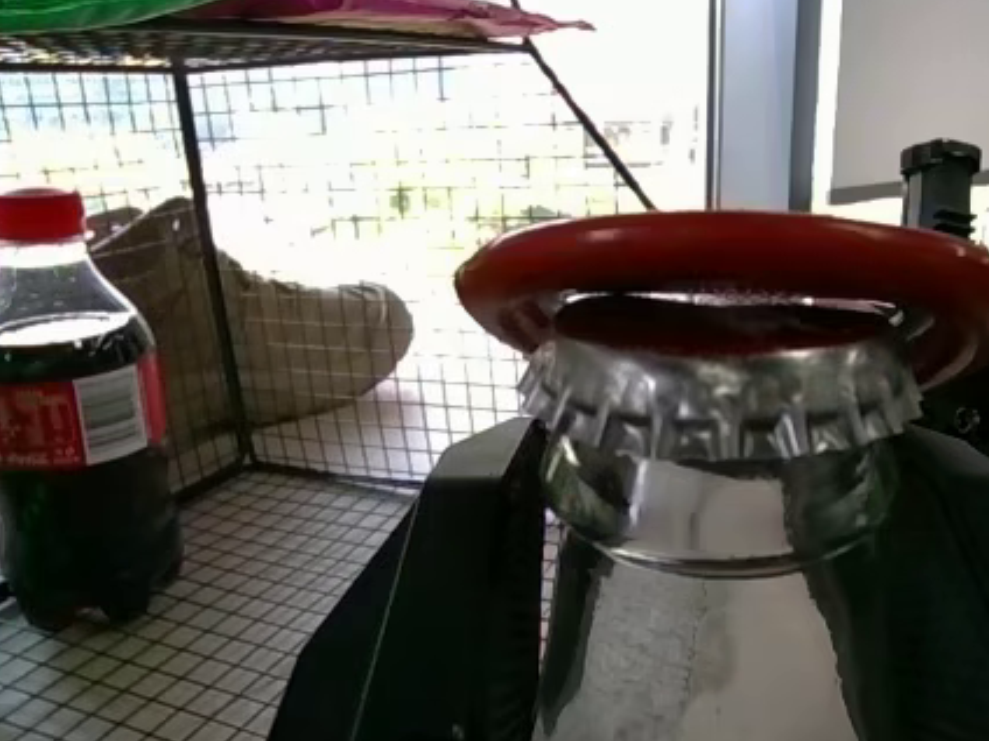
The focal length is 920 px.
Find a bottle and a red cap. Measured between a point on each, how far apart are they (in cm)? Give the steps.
Bottle: pixel (57, 357), depth: about 30.1 cm
Red cap: pixel (31, 213), depth: about 30.0 cm
Difference in the image plane: about 4.9 cm
Depth difference = 30.1 - 30.0 = 0.1 cm
Total distance = sqrt(difference in the image plane^2 + depth difference^2) = sqrt(4.9^2 + 0.1^2) = 4.9 cm
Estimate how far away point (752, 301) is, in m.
0.076
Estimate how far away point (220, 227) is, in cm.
45.6
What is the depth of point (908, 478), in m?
0.084
